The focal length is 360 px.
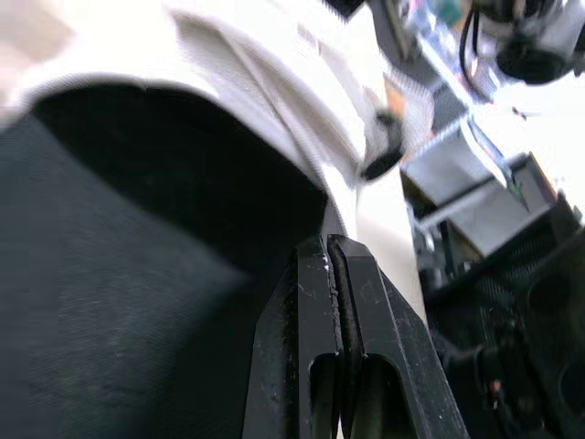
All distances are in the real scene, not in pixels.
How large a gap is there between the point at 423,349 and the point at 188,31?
10.3 centimetres

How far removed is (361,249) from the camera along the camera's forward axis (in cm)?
7.8

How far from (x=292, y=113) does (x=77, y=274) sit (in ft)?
0.231

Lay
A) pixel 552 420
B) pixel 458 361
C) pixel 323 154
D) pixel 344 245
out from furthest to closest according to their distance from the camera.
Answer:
pixel 458 361 > pixel 552 420 > pixel 323 154 > pixel 344 245

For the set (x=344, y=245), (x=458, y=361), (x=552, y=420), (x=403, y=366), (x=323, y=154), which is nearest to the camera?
(x=403, y=366)

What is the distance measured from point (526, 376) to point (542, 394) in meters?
0.015

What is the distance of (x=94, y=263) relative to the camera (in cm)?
9.1

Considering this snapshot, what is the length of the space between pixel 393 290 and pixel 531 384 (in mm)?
210

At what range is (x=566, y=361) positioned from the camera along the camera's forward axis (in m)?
0.195

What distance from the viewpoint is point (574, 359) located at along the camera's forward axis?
0.192 m

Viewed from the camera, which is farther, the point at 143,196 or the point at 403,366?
the point at 143,196

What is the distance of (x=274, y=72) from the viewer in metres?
0.101

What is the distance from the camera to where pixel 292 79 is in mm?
100

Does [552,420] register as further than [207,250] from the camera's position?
Yes

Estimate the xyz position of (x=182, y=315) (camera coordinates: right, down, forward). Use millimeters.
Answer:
(-29, 25, 95)

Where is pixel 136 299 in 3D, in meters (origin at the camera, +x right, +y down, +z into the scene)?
(-0.040, 0.020, 0.091)

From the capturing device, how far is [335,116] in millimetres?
104

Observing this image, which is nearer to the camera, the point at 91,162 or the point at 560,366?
the point at 91,162

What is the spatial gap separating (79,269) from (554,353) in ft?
0.797

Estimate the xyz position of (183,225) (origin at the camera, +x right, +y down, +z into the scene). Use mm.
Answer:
(-35, 1, 113)

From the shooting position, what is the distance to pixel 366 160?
11.5cm

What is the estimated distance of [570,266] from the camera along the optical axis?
0.218 meters

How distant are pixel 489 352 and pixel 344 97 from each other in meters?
0.235
